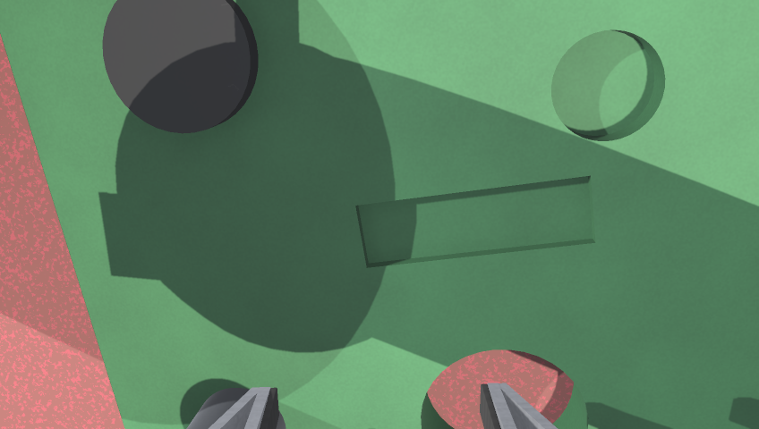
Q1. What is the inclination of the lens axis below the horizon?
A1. About 72°.

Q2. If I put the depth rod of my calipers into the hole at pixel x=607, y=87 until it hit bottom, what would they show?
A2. About 8mm.

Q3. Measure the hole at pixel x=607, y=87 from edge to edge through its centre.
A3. About 26mm.

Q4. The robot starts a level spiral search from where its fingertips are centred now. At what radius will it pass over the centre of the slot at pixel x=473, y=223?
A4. About 31mm.

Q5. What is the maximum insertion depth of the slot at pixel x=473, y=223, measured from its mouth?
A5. About 4mm.

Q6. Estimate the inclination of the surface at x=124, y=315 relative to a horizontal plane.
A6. About 0°.

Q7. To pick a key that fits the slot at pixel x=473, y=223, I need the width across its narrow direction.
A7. About 18mm.

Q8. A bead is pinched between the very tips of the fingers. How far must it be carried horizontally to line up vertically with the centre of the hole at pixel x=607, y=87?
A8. About 77mm.

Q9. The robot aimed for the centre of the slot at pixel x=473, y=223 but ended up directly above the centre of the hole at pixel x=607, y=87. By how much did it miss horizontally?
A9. About 46mm.

